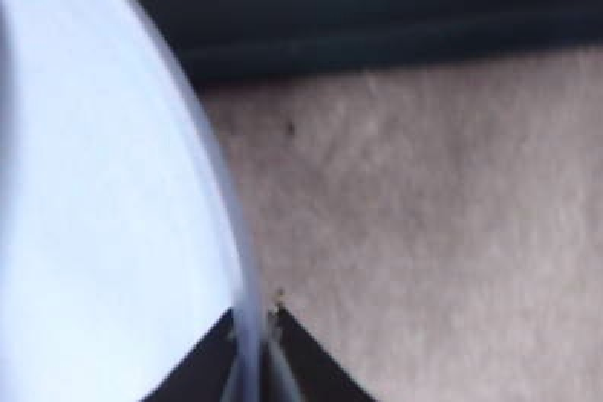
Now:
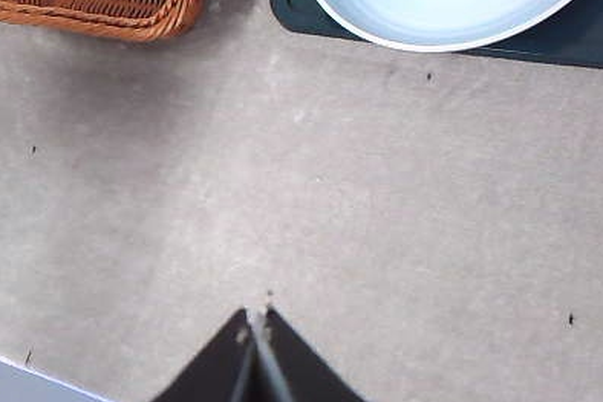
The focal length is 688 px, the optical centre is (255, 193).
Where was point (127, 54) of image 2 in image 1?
out of view
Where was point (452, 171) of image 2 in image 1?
[372, 300]
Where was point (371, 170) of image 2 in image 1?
hidden
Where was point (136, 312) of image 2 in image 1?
out of view
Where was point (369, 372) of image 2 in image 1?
out of view
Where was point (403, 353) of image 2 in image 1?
out of view
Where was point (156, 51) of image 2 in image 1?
out of view
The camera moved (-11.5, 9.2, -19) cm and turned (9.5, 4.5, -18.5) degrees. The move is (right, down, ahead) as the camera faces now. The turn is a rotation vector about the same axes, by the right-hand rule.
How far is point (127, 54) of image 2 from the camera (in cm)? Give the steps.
Match in image 1: out of view, so can't triangulate
Depth by eye ≈ 52.6 cm
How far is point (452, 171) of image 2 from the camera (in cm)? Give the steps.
Match in image 1: (372, 300)
Lens distortion: small
With the camera's turn undone = (372, 300) rotated by (-9.5, -4.5, 18.5) degrees = (262, 442)
Disparity in y = 442 - 171 = 271 px
Pixels from centre = 442 - 193 = 249 px
Depth = (focal length * move down - pixels from centre * move ahead) / disparity = (688 * 9.2 - 249 * (-19)) / 271 = (6329.6 - (-4731)) / 271 = 11060.6 / 271 = 40.8 cm
